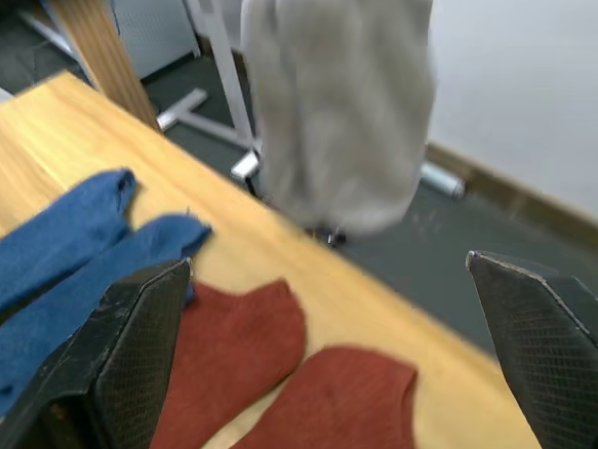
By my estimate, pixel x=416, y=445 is 0.216 metres from the camera.
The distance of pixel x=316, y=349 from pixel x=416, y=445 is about 0.077 metres.
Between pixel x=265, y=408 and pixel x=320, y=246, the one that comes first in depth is pixel x=265, y=408.
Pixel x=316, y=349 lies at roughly 0.254 metres from the camera.
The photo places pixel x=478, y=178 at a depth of 1.105 metres.
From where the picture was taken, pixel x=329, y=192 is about 0.280 metres away.
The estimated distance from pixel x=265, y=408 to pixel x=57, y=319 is 0.158 metres.
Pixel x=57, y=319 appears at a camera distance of 0.275 metres.
